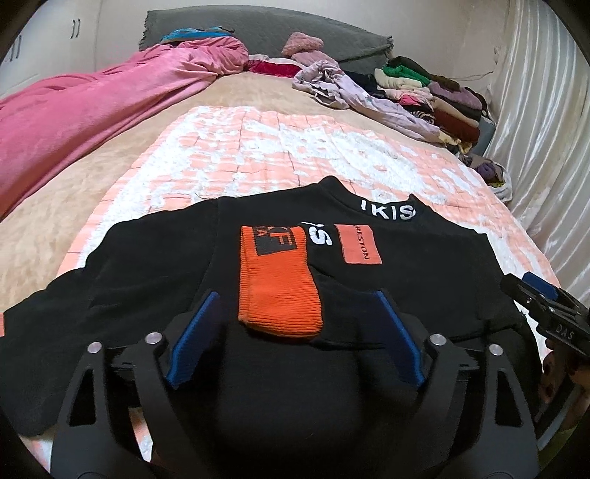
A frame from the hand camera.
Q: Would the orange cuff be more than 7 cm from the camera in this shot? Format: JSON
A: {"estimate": true}
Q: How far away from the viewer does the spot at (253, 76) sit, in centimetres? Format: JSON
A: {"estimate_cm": 103.2}
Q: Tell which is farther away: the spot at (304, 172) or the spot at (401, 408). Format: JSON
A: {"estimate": "spot at (304, 172)"}
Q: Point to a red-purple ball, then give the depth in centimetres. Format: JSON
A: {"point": null, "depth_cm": null}
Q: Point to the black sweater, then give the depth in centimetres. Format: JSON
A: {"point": [405, 295], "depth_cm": 17.4}
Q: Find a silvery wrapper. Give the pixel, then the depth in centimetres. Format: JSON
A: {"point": null, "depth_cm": null}
